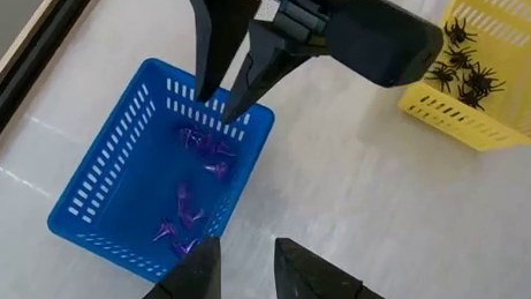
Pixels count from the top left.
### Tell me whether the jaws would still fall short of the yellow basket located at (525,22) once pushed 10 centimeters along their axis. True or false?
true

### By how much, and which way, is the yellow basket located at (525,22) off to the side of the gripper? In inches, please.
11 inches to the right, roughly.

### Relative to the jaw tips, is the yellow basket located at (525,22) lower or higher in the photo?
The yellow basket located at (525,22) is higher in the photo.

